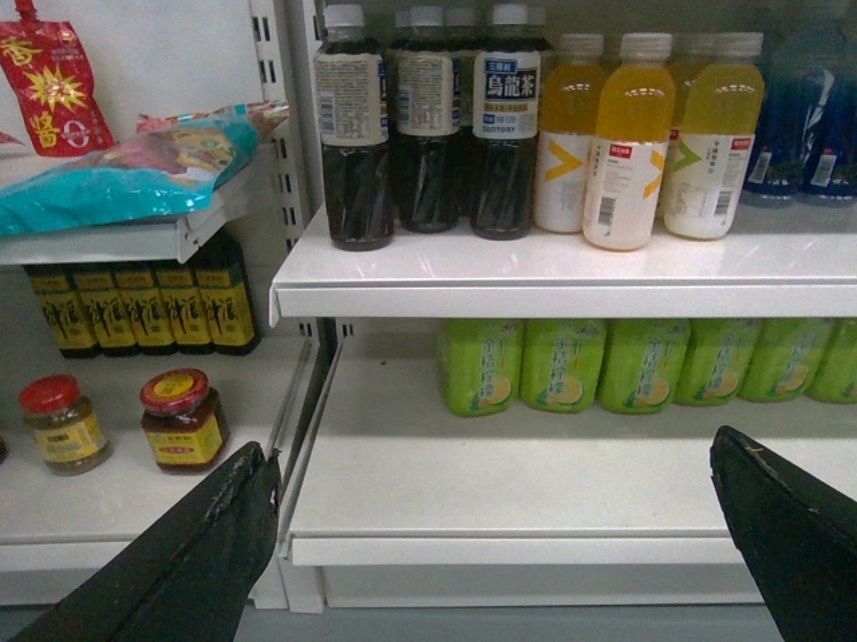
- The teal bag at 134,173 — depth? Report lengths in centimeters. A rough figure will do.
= 43
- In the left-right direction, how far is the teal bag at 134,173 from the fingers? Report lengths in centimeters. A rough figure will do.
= left by 25
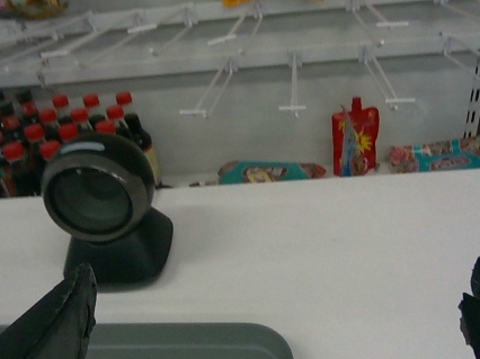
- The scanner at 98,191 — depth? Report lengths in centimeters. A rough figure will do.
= 38
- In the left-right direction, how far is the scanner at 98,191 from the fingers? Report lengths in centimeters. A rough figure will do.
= left by 13
